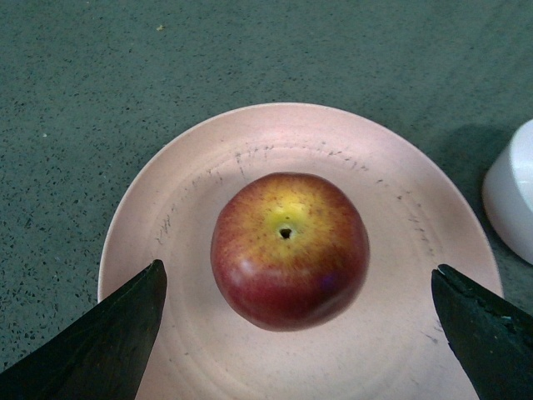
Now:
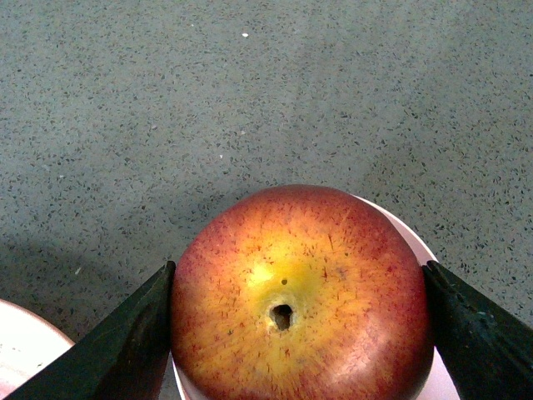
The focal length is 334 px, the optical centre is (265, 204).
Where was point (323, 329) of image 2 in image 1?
moved
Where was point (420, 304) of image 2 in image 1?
on the gripper
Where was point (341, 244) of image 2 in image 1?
moved
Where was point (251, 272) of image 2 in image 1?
moved
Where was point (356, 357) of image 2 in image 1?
moved
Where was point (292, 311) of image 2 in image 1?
moved
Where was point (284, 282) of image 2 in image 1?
moved
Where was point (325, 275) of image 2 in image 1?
moved
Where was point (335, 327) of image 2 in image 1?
moved
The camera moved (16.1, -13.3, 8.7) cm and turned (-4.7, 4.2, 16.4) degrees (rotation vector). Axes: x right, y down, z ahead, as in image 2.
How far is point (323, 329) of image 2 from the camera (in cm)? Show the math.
Same point in image 1: it moved, so can't triangulate
Depth by eye ≈ 7.2 cm
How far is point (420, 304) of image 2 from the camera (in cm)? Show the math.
Same point in image 1: it moves with the camera, so can't triangulate
Depth by eye ≈ 8.1 cm
